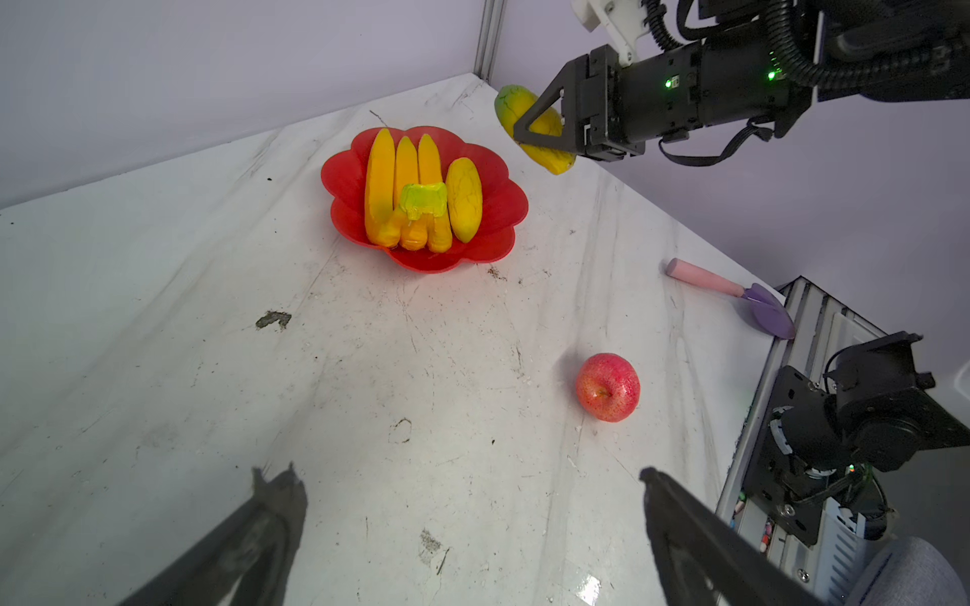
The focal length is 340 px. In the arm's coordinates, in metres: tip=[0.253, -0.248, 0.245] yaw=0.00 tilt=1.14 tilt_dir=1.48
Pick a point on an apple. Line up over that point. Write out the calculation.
Apple: pixel (608, 387)
Where the gripper would land: (420, 554)
Error right in the picture: about 0.165 m
Error up in the picture: about 0.120 m
Picture right, in the arm's axes = (cos(yaw), sin(yaw)) = (cos(0.00), sin(0.00)) = (1.000, 0.000)
Picture up, in the arm's axes = (-sin(yaw), cos(yaw)) = (0.000, 1.000)
Move = error right * picture right + error up * picture up = 0.165 * (1.000, 0.000) + 0.120 * (0.000, 1.000) = (0.165, 0.120) m
Goal = tip + move = (0.253, -0.248) + (0.165, 0.120) = (0.418, -0.128) m
Length of the move = sqrt(0.165^2 + 0.120^2) = 0.204 m
Already lined up (within 0.02 m)? 0.204 >= 0.02, so no
